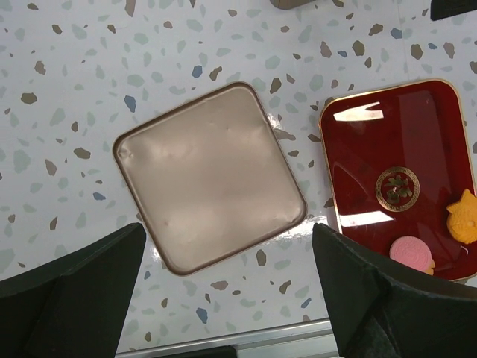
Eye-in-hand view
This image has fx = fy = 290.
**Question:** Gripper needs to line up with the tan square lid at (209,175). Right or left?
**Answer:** left

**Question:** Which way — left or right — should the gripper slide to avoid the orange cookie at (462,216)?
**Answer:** left

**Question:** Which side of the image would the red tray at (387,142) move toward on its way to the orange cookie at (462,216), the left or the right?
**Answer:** right

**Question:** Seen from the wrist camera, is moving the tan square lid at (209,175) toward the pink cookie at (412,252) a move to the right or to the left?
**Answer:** right

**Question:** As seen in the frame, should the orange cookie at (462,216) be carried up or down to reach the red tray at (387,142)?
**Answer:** up

